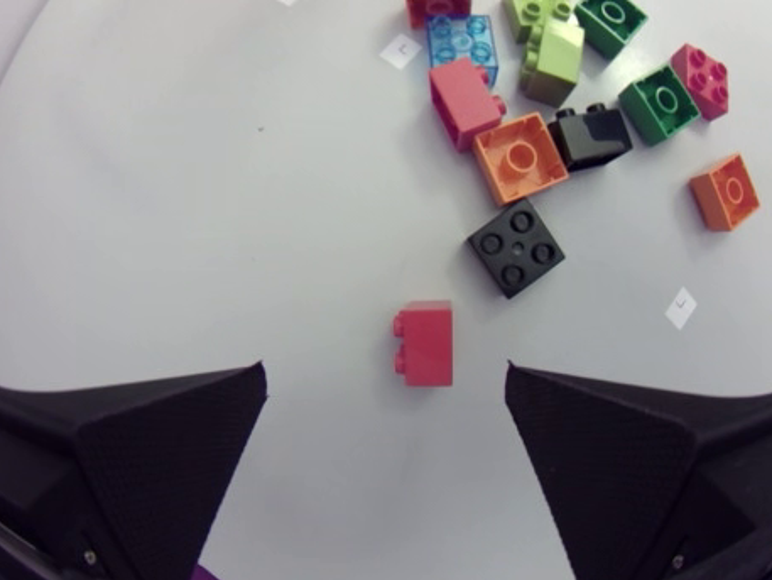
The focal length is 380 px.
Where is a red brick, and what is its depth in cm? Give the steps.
Location: (426, 344)
Edge pixels: (422, 301), (422, 386)
Apparent size = 386 - 301 = 85 px
Real size ≈ 3.4 cm
Distance = focal length · real size / apparent size = 380 · 3.4 / 85 = 15.2 cm
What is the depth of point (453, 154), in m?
0.17
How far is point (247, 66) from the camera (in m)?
0.19
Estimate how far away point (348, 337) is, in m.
0.18
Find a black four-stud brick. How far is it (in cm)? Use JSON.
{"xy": [517, 249], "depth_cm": 15.3}
